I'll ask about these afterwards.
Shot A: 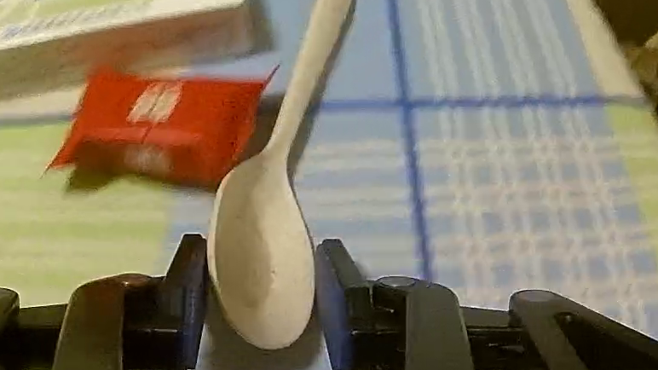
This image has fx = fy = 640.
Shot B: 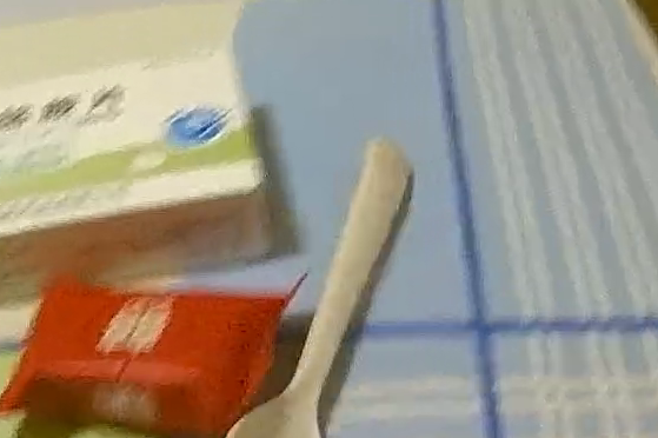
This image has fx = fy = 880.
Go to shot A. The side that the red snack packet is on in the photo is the left.
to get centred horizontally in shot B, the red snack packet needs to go right.
